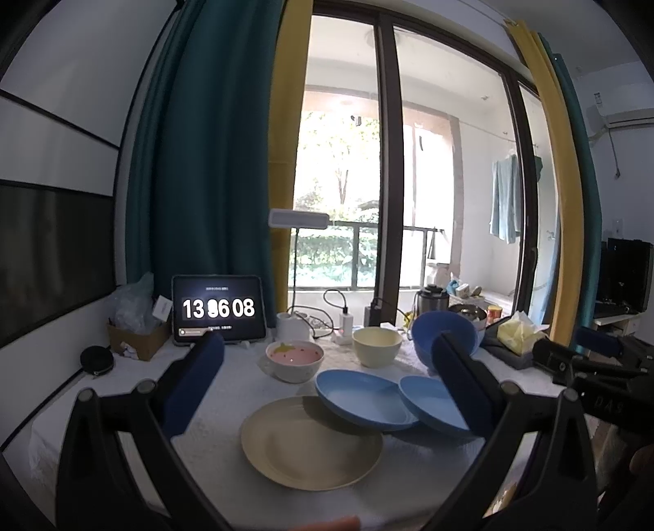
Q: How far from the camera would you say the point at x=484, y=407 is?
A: 61 millimeters
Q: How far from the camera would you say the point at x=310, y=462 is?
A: 251 millimeters
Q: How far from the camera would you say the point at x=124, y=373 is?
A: 350 millimeters
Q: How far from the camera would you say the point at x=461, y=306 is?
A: 628 millimeters
